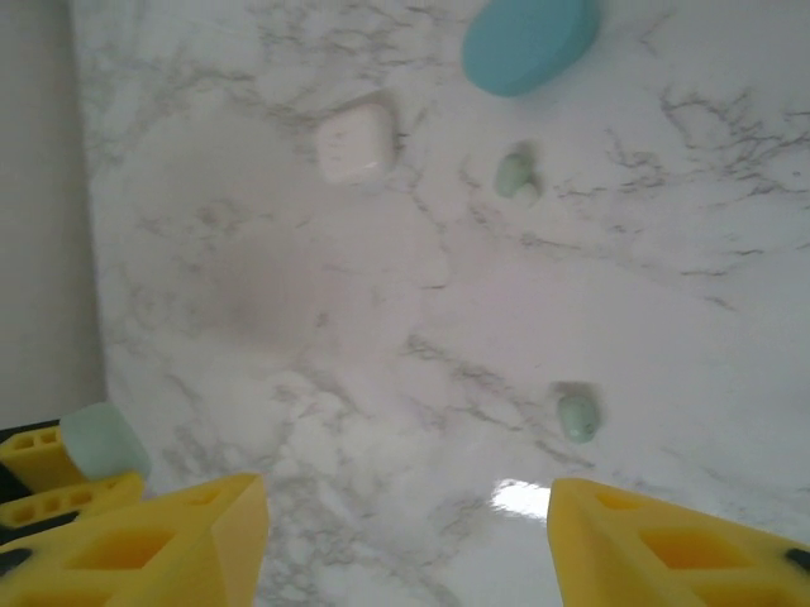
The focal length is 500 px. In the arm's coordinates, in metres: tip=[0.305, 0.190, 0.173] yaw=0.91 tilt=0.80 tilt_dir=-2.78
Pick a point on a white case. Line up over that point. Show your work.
White case: pixel (355, 142)
Where the gripper would land: (656, 371)
Gap right in the picture ≈ -0.161 m
Gap up in the picture ≈ 0.119 m
Picture right, in the arm's axes = (cos(yaw), sin(yaw)) = (cos(0.91), sin(0.91)) = (0.614, 0.790)
Picture up, in the arm's axes = (-sin(yaw), cos(yaw)) = (-0.790, 0.614)
Move = gap right · picture right + gap up · picture up = -0.161 · (0.614, 0.790) + 0.119 · (-0.790, 0.614) = (-0.193, -0.054) m
Goal = tip + move = (0.305, 0.190) + (-0.193, -0.054) = (0.112, 0.136) m
Length of the move = √((-0.193)² + (-0.054)²) = 0.200 m
Lined up already (within 0.02 m)? 0.200 ≥ 0.02, so no
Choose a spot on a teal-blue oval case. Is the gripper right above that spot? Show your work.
Teal-blue oval case: pixel (529, 38)
Where the gripper would land: (656, 371)
Gap right in the picture ≈ -0.046 m
Gap up in the picture ≈ 0.143 m
Picture right, in the arm's axes = (cos(yaw), sin(yaw)) = (cos(0.91), sin(0.91)) = (0.614, 0.790)
Picture up, in the arm's axes = (-sin(yaw), cos(yaw)) = (-0.790, 0.614)
Move = gap right · picture right + gap up · picture up = -0.046 · (0.614, 0.790) + 0.143 · (-0.790, 0.614) = (-0.141, 0.051) m
Goal = tip + move = (0.305, 0.190) + (-0.141, 0.051) = (0.164, 0.241) m
Length of the move = √((-0.141)² + 0.051²) = 0.150 m
Lined up (within 0.02 m)? 0.150 ≥ 0.02, so no
